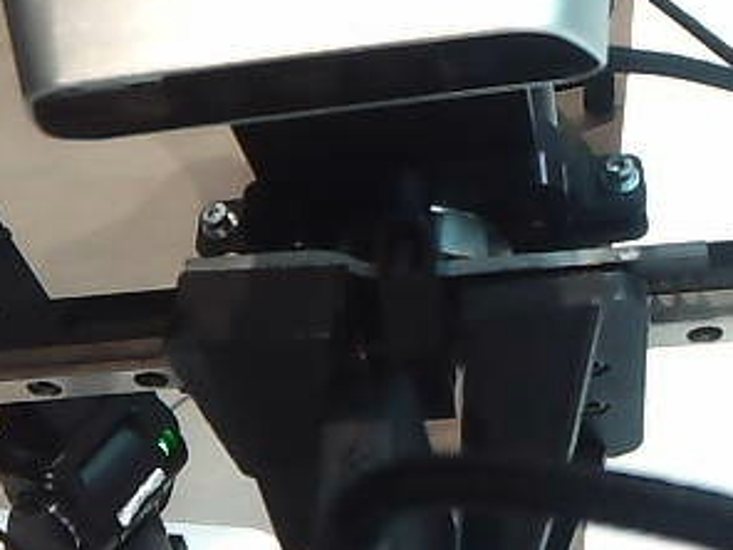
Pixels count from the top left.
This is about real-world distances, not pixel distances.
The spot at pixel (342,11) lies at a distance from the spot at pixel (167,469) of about 48 cm.
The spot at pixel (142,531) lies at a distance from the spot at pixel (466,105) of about 45 cm.
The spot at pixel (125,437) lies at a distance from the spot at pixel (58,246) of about 174 cm.
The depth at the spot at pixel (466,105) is 19 cm.
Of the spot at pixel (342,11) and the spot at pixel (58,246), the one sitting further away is the spot at pixel (58,246).
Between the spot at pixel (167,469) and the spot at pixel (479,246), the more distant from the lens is the spot at pixel (167,469).
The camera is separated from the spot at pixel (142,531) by 59 cm.
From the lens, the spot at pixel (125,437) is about 56 cm away.
